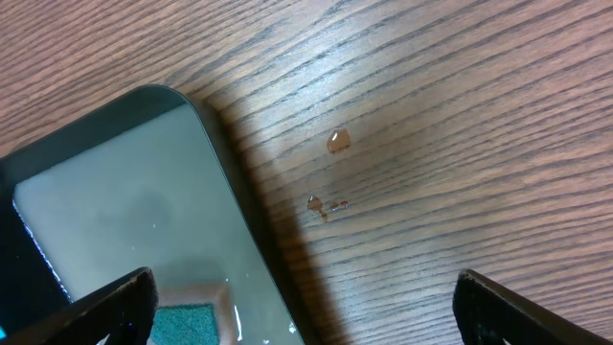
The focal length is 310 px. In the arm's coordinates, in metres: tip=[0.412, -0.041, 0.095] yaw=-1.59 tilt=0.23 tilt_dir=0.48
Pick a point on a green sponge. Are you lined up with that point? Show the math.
Green sponge: pixel (184, 322)
Spot straight below the gripper: (322, 191)
Error right in the picture ≈ -0.083 m
Error up in the picture ≈ -0.081 m
Picture right, in the arm's axes = (cos(yaw), sin(yaw)) = (cos(-1.59), sin(-1.59)) = (-0.019, -1.000)
Picture up, in the arm's axes = (-sin(yaw), cos(yaw)) = (1.000, -0.019)
Move = error right * picture right + error up * picture up = -0.083 * (-0.019, -1.000) + (-0.081) * (1.000, -0.019) = (-0.079, 0.085) m
New position = tip + move = (0.412, -0.041) + (-0.079, 0.085) = (0.333, 0.044) m
Distance to move = sqrt((-0.079)^2 + 0.085^2) = 0.116 m
Lined up (within 0.02 m)? 0.116 >= 0.02, so no
